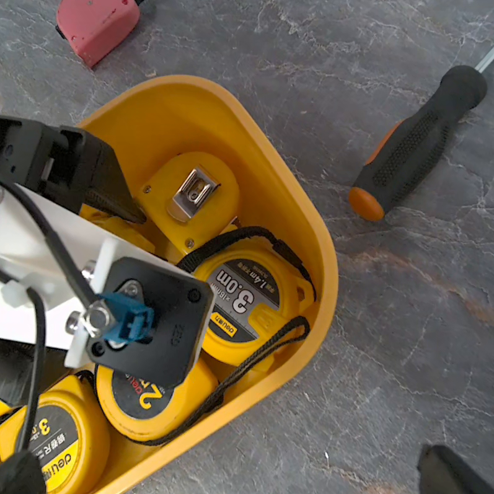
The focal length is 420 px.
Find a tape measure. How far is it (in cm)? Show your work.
Pixel: (145, 410)
Edge pixels: (100, 405), (205, 398)
Span in the image = √((205 - 100)² + (405 - 398)²) = 105 px
True span ≈ 5.7 cm
Distance from the camera = focal length · true span / span in the image = 420 · 5.7 / 105 = 22.8 cm
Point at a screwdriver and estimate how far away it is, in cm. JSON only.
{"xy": [406, 157], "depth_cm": 21.8}
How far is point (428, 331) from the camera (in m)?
0.220
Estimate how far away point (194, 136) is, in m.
0.256
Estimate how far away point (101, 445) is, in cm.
22.1
